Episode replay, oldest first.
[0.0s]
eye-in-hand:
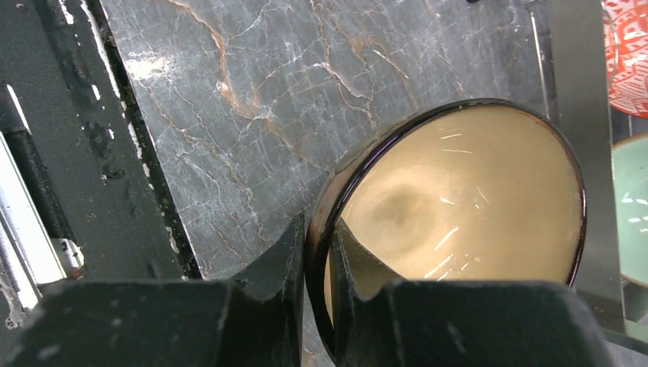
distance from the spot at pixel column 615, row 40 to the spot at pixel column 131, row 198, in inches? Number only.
14.1

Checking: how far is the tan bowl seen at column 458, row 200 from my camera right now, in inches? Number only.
7.0

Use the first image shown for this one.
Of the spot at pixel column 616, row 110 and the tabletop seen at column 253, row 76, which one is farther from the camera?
spot at pixel column 616, row 110

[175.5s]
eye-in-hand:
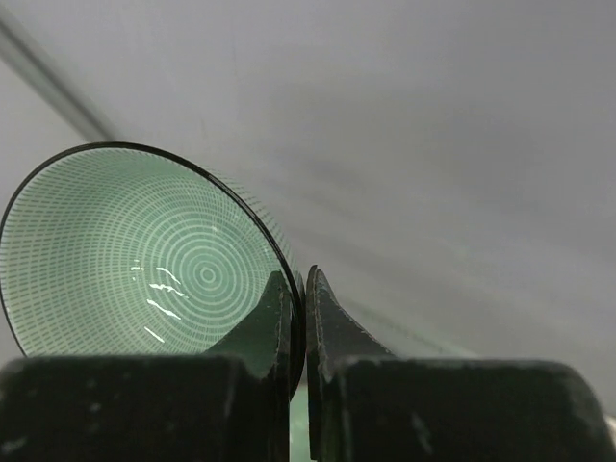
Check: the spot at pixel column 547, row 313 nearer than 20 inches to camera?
yes

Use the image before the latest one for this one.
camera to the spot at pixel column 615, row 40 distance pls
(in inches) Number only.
10.1

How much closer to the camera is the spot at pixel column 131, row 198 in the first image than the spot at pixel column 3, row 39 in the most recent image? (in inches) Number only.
9.3

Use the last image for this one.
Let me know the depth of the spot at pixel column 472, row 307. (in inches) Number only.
15.0

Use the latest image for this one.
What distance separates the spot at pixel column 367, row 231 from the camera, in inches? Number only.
14.2

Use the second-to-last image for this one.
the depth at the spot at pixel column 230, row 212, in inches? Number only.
7.3

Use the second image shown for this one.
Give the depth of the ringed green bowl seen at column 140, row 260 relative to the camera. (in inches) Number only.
6.6

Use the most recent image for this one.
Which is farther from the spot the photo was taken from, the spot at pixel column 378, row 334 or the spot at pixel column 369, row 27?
spot at pixel column 378, row 334

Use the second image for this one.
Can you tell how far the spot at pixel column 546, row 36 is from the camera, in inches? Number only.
5.6

